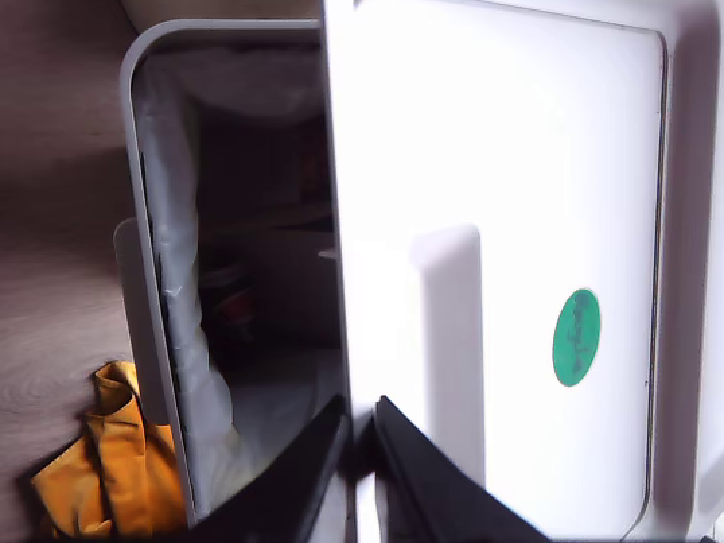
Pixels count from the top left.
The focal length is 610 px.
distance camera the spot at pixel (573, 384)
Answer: 22.7 centimeters
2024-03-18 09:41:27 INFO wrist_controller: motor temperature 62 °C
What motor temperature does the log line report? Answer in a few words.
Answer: 62 °C
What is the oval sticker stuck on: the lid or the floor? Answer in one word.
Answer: Lid
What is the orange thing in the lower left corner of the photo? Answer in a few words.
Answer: A crumpled piece of fabric
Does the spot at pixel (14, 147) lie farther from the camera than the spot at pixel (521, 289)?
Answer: yes
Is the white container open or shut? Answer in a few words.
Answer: Partly open
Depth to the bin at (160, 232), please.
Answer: 24.7 centimeters
